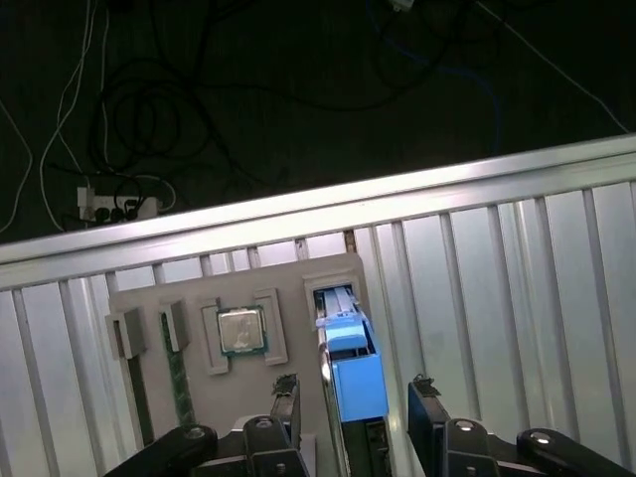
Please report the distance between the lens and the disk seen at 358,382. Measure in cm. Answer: ~16.5cm
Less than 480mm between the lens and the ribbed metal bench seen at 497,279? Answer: Yes
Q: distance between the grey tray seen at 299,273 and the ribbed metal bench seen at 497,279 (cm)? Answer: ~16.3cm
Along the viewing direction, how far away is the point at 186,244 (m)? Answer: ~0.321m
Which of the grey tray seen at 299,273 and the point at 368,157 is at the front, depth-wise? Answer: The grey tray seen at 299,273
